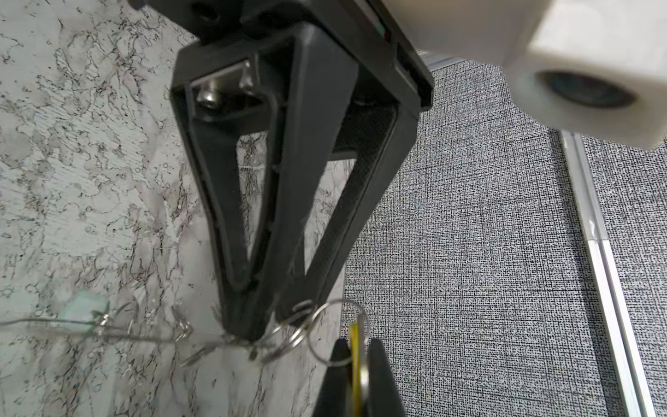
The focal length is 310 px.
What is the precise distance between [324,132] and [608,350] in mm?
598

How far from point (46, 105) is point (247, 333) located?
0.327 metres

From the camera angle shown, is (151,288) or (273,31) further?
(151,288)

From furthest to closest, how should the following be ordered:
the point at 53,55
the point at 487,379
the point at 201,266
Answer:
1. the point at 487,379
2. the point at 201,266
3. the point at 53,55

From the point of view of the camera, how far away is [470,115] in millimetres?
697

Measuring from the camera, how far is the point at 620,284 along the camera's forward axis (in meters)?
0.433

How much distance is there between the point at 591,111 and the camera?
63 millimetres

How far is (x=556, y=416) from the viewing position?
46.5cm

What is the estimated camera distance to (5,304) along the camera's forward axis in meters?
0.271

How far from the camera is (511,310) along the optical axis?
53.8 centimetres

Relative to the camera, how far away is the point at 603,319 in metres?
0.443

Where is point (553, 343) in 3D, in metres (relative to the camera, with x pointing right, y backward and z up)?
(0.360, -0.491, -0.205)

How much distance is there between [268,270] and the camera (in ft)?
0.312

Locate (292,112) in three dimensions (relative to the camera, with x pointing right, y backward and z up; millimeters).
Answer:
(-10, -78, 23)

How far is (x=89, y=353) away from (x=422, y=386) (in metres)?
0.504

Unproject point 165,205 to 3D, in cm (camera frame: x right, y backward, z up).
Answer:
(-19.1, -37.8, 0.6)

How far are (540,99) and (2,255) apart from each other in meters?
0.370

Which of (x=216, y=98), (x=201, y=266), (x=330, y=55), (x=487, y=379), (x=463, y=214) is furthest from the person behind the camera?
(x=463, y=214)

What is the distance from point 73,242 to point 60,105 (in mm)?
119

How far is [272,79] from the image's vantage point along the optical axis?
3.32 inches

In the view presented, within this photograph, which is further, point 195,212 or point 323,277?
point 195,212

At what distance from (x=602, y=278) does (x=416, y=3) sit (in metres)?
0.557

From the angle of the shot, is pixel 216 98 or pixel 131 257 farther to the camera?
pixel 131 257
